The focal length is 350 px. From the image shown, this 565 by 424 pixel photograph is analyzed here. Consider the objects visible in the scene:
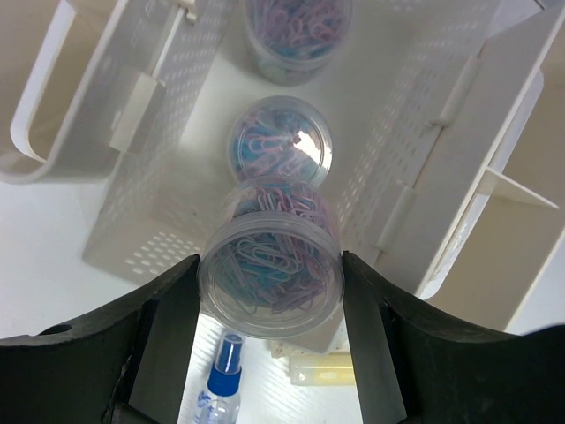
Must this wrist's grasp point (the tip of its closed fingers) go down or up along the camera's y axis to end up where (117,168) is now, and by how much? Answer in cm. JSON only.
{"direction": "up", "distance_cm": 3.8}

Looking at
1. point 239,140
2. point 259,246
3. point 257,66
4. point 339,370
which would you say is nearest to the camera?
point 259,246

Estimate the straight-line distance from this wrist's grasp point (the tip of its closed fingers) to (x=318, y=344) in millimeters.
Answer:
52

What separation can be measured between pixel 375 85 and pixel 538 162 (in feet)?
0.413

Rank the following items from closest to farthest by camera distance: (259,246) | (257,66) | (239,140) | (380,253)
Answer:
(259,246) → (380,253) → (239,140) → (257,66)

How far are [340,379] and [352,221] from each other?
0.142 m

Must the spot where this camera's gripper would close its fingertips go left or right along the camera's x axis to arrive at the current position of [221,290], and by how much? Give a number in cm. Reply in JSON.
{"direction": "left", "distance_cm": 2.0}

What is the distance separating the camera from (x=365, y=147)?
0.758 ft

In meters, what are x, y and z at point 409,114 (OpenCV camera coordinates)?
(0.066, -0.053, 0.185)

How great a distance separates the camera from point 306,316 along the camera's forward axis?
140mm

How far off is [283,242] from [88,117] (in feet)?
0.254

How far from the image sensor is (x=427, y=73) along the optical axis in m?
0.182

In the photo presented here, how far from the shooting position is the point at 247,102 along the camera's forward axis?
236 mm

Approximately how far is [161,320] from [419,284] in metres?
0.090

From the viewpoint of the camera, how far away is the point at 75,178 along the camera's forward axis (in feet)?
0.373

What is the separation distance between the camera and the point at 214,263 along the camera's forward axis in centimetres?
13.6

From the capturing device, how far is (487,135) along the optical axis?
4.80 inches

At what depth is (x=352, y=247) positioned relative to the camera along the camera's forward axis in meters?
0.187

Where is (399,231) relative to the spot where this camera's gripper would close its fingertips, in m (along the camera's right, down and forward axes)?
(0.056, -0.012, 0.003)

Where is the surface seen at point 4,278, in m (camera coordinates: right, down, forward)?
(-0.193, 0.044, 0.239)

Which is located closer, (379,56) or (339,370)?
(379,56)

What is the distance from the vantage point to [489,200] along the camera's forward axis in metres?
0.159

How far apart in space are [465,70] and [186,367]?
0.158 m

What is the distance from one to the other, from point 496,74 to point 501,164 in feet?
0.155

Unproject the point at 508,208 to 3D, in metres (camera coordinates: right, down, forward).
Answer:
(0.096, -0.003, 0.149)

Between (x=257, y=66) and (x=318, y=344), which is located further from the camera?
(x=257, y=66)
